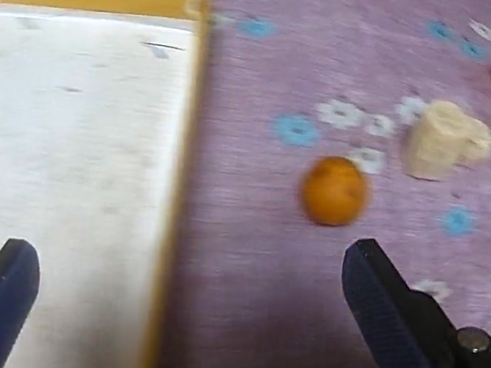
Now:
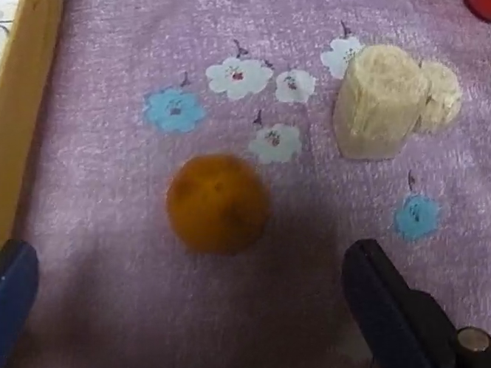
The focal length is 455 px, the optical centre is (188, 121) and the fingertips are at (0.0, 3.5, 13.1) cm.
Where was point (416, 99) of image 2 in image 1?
[464, 139]
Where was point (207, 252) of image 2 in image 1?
[327, 225]
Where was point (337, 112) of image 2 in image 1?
[407, 146]
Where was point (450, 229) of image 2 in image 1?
[480, 232]
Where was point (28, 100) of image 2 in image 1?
[195, 109]
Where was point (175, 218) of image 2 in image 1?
[307, 200]
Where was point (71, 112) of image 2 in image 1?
[215, 120]
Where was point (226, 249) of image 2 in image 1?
[343, 221]
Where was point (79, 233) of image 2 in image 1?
[231, 204]
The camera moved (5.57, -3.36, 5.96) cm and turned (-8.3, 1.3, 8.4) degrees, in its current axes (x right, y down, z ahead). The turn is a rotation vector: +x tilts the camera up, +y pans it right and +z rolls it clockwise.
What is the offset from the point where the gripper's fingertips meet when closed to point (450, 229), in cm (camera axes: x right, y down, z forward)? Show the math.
Same point in image 1: (480, 232)
Lens distortion: significant, but it mostly cancels in the depth
Without the rotation = (480, 232) rotated by (8.3, -1.3, -8.4) degrees = (469, 122)
Shift in y = 122 - 229 = -107 px
Pixels from centre = 122 - 121 = 1 px
Depth = (focal length × move down - pixels from centre × move ahead) / shift = (455 × (-3.36) - 1 × 5.96) / (-107) = (-1528.8 - 5.96) / (-107) = -1534.76 / (-107) = 14.3 cm
Right of the camera ≈ 9.6 cm
Down from the camera ≈ 4.0 cm
Offset = (right, down, depth) - fingertips = (9.6, 4.0, 14.3) - (0.0, 3.5, 13.1) = (9.6, 0.5, 1.2) cm
Between the fingers? no
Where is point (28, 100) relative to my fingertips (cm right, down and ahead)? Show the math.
Same point in image 1: (195, 109)
Lens distortion: small
Without the rotation = (195, 109) rotated by (8.3, -1.3, -8.4) degrees = (178, 42)
Shift in x = 178 - 28 = 150 px
Pixels from centre = 178 - 188 = -10 px
Depth = (focal length × move right - pixels from centre × move ahead) / shift = (455 × 5.57 - (-10) × 5.96) / 150 = (2534.35 - (-59.6)) / 150 = 2593.95 / 150 = 17.3 cm
Right of the camera ≈ -6.4 cm
Down from the camera ≈ -0.8 cm
Offset = (right, down, depth) - fingertips = (-6.4, -0.8, 17.3) - (0.0, 3.5, 13.1) = (-6.4, -4.3, 4.2) cm
Between the fingers? no
